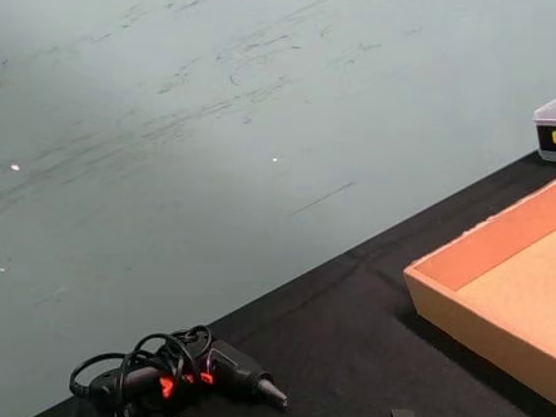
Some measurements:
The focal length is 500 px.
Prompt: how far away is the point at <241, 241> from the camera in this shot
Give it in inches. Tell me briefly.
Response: Somewhere near 29.2 in.

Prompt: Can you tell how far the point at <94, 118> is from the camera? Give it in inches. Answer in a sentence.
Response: That's 25.2 in.

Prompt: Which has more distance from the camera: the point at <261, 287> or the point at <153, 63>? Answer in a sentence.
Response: It would be the point at <261, 287>.

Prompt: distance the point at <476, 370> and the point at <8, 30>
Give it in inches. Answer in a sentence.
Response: I get 24.2 in.

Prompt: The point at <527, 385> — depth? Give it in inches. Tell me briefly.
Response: Close to 10.6 in.

